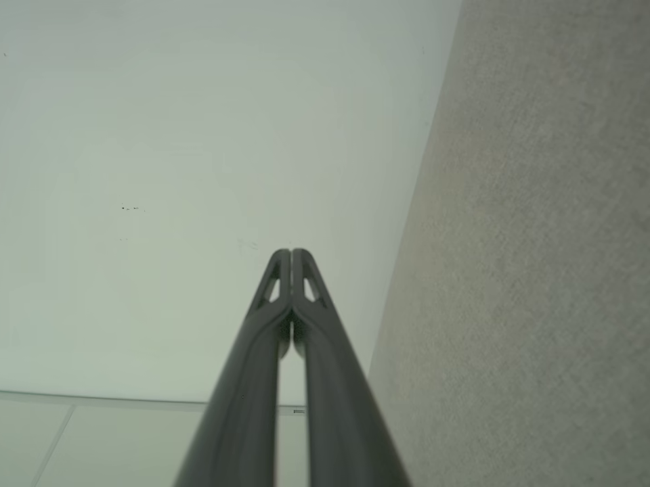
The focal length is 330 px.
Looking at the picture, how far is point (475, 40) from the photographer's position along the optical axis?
0.830ft

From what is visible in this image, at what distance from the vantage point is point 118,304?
2.287 ft

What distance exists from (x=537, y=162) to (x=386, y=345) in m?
0.343

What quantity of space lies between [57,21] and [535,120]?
0.611 meters

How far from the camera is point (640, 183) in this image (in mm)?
137

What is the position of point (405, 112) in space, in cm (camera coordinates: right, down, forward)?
(12.8, -21.2, 54.4)

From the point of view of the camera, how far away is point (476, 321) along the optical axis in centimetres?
24.8

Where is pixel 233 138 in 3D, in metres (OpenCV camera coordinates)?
(-0.157, -0.180, 0.547)

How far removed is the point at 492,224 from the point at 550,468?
14.2 cm

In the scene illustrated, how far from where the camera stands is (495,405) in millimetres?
227

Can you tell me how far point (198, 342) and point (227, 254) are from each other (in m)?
0.271

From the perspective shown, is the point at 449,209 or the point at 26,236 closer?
the point at 449,209

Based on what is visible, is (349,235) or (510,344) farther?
(349,235)

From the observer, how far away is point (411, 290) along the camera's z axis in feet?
1.248

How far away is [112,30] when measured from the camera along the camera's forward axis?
441mm

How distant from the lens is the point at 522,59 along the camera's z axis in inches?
7.90

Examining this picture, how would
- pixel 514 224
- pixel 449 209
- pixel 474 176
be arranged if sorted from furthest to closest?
1. pixel 449 209
2. pixel 474 176
3. pixel 514 224

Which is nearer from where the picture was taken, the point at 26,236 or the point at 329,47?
the point at 329,47

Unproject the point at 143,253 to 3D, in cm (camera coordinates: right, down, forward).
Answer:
(-36.7, 2.0, 63.2)

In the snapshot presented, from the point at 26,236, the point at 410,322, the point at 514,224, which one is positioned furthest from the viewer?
the point at 26,236

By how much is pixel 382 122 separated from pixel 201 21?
0.314 m

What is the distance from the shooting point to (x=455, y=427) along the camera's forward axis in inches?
10.94

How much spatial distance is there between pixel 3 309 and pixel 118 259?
36.1 cm
